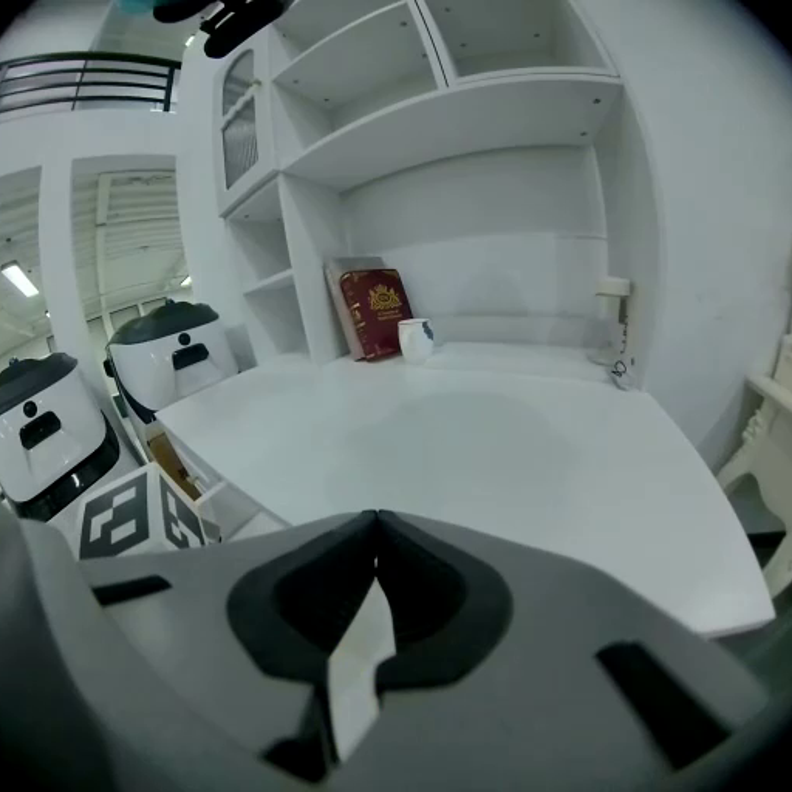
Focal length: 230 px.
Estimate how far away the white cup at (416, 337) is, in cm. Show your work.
Physical size ≈ 8.9 cm
Edges: (416, 319), (416, 361)
Apparent size = 361 - 319 = 42 px
Depth = focal length × physical size / apparent size = 230 × 8.9 / 42 = 48.7 cm
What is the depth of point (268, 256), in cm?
71.2
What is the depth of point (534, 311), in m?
0.504
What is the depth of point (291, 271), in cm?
53.2
